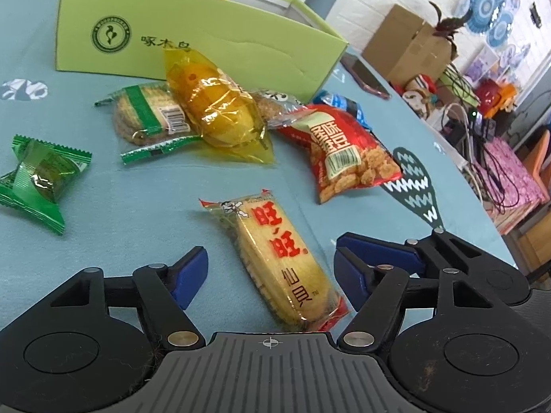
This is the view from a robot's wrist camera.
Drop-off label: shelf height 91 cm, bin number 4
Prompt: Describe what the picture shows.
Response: A black gripper with blue pads reaches over a blue-covered table holding several packaged snacks and a light green box, with household clutter in the background.

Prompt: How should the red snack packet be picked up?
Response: Grip it gently by its edge so that the snacks inside don't get crushed.

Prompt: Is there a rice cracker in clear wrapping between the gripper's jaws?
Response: Yes, a long wrapped cracker lies between the jaws.

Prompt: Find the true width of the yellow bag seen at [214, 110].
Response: The physical width of the yellow bag seen at [214, 110] comes out to 4.5 centimetres.

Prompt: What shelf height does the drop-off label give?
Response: The label gives a shelf height of 91 cm.

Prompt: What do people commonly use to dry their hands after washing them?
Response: A towel

